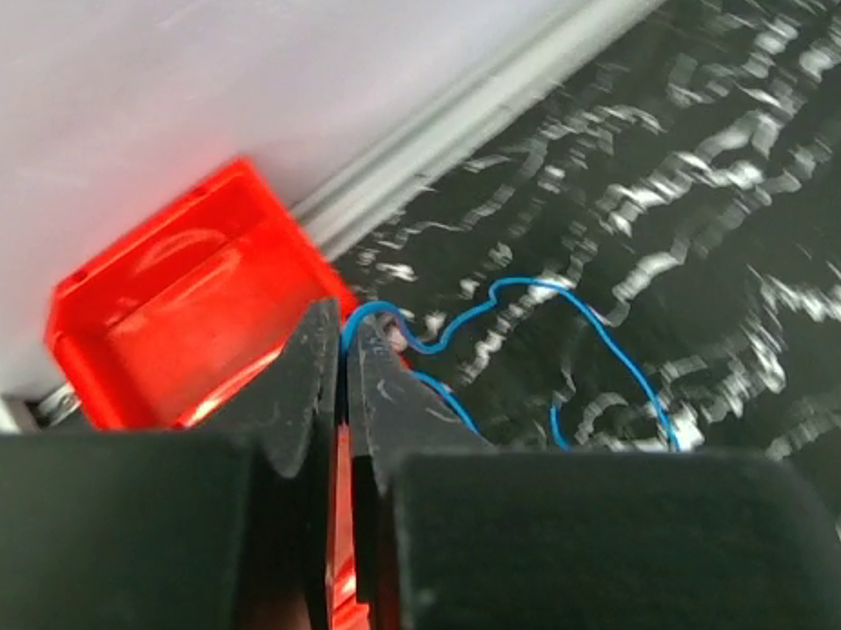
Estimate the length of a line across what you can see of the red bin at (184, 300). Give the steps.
Real span ≈ 17.7 cm
Edge pixels: (75, 390), (301, 228)
Span in pixels = √((301 − 75)² + (390 − 228)²) = 278 px
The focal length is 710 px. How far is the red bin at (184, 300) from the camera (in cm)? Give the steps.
Depth = focal length × real span / span in pixels = 710 × 17.7 / 278 = 45.2 cm
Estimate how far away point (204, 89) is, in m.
0.374
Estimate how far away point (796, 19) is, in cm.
53.0
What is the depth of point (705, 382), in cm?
45.2
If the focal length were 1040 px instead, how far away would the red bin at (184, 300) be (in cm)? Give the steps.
Depth = focal length × real span / span in pixels = 1040 × 17.7 / 278 = 66.2 cm
